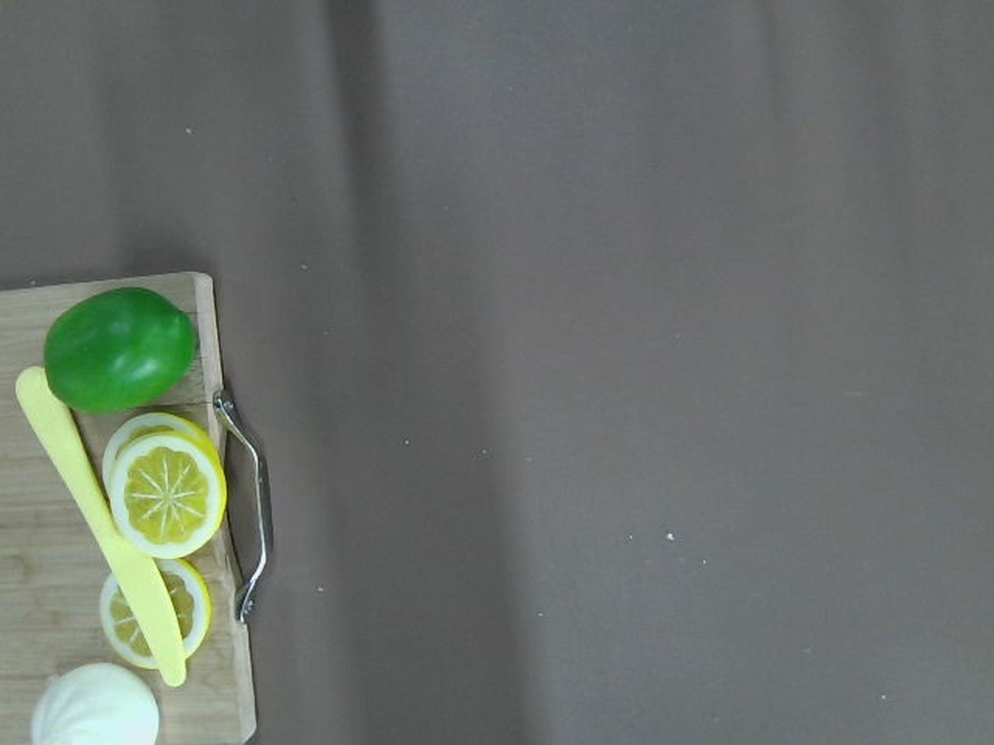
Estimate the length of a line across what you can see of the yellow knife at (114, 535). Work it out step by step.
Physical size: about 16.8 cm
Edges: (28, 370), (185, 671)
Size in the image = sqrt((185 - 28)^2 + (671 - 370)^2) = 339 px
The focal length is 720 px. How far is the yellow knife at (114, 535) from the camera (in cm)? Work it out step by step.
Distance from the camera = focal length * physical size / size in the image = 720 * 16.8 / 339 = 35.7 cm
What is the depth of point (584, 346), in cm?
34.3
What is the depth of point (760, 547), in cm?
33.7
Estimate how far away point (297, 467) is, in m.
0.363
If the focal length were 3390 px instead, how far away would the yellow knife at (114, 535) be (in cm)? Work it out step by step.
Distance from the camera = focal length * physical size / size in the image = 3390 * 16.8 / 339 = 168.0 cm
